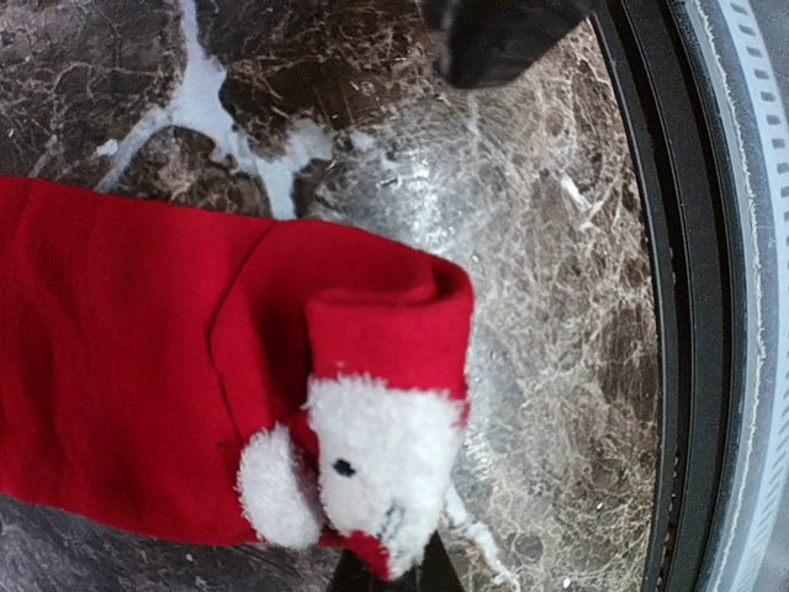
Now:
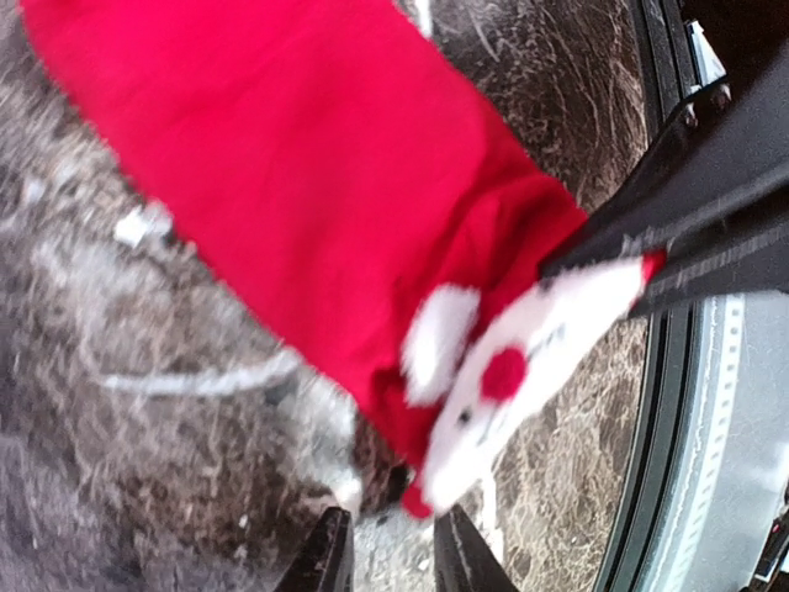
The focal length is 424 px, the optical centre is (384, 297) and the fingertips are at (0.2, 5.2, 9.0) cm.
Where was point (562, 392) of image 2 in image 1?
[520, 359]
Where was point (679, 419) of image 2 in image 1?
[731, 326]
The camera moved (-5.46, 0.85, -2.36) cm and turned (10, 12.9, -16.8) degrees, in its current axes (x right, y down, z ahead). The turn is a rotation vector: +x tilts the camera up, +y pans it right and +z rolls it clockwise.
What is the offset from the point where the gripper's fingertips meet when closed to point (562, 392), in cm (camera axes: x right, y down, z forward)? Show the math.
Same point in image 1: (520, 359)
Lens distortion: significant, but it mostly cancels in the depth
Corrected for the turn = (520, 359) rotated by (-10, -12.9, 16.8) degrees = (391, 456)
Parallax in x = 391 - 562 = -171 px
Pixels from centre = 391 - 384 = 7 px
Depth = (focal length * move right - pixels from centre * move ahead) / parallax = (424 * (-5.46) - 7 * (-2.36)) / (-171) = (-2315.04 - (-16.52)) / (-171) = -2298.52 / (-171) = 13.4 cm
Right of the camera ≈ 6.2 cm
Down from the camera ≈ 3.3 cm
Offset = (right, down, depth) - fingertips = (6.2, 3.3, 13.4) - (0.2, 5.2, 9.0) = (6.0, -1.9, 4.4) cm
Between the fingers? no
